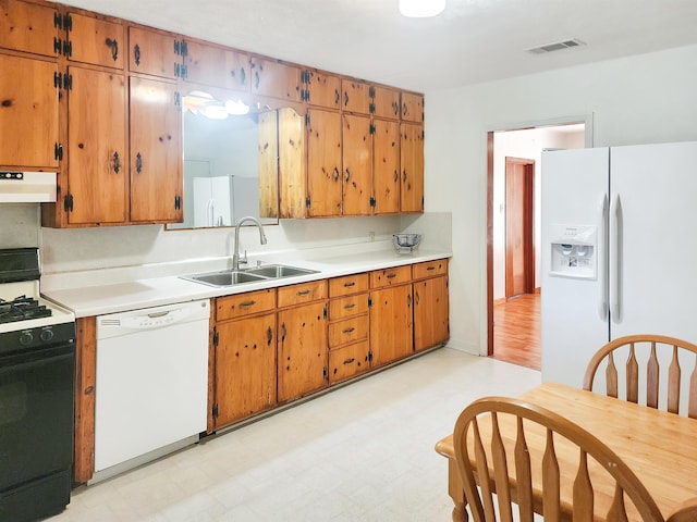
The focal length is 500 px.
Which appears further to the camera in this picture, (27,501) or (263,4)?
(263,4)

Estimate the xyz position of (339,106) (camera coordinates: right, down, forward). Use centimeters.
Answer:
(-8, -126, 404)

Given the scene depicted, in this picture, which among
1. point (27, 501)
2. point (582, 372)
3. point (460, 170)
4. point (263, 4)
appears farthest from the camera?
point (460, 170)

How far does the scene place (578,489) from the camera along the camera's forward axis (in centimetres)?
108

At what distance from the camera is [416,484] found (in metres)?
2.50

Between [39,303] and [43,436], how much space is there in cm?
67

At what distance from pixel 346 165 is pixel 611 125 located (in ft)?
6.63

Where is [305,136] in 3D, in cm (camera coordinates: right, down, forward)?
(-33, -95, 380)

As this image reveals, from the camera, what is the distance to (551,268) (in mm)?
3244

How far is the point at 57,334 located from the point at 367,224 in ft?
10.1

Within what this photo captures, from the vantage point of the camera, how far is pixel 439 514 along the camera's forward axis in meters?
2.25

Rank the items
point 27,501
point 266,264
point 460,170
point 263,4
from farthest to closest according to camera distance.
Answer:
1. point 460,170
2. point 266,264
3. point 263,4
4. point 27,501

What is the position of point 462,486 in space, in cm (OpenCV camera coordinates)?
(32, 65, 142)

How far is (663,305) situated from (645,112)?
58.6 inches

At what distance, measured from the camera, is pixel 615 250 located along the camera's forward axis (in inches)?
116

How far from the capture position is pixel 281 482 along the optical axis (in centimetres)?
253

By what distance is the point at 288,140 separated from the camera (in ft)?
12.8

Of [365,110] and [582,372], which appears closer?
[582,372]

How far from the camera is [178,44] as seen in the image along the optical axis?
3.03 m

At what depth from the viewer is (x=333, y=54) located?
347 centimetres

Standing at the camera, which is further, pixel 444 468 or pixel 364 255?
pixel 364 255

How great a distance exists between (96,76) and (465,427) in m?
2.62

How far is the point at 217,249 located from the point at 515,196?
4906 millimetres
